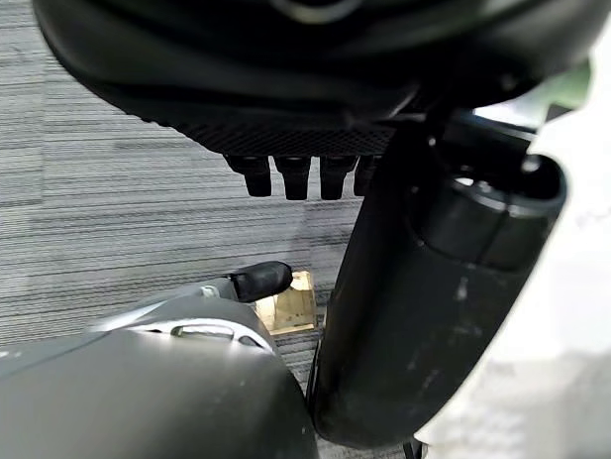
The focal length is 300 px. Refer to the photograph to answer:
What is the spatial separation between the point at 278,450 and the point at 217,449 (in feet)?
0.055

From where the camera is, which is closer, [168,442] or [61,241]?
[168,442]

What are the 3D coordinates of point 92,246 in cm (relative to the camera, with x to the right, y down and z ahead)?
(-40.6, 3.3, 59.2)

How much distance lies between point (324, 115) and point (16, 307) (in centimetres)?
75.0

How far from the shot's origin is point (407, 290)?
0.176 feet

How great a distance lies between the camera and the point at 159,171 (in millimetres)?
634

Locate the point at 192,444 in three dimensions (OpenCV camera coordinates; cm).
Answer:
(-2.8, 5.3, 7.3)

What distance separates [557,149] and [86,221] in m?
0.741

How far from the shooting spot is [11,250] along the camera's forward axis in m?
0.578

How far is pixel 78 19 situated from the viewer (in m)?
0.045

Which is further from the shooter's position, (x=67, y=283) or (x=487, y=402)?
(x=67, y=283)

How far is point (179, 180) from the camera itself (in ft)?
2.076

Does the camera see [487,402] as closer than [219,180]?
Yes

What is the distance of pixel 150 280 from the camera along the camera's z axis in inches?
23.03

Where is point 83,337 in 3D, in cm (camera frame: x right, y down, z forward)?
(-8.1, 4.0, 11.3)

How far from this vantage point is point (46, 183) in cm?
60.7

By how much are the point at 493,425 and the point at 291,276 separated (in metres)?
0.416

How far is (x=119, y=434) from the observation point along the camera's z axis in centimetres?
7.1

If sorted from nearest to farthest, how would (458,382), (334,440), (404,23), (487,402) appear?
(404,23) → (458,382) → (334,440) → (487,402)

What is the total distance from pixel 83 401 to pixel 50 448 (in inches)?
0.60

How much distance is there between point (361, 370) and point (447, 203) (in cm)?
4.2

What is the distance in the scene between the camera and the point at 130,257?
593 millimetres

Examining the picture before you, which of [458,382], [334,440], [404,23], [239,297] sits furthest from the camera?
[239,297]
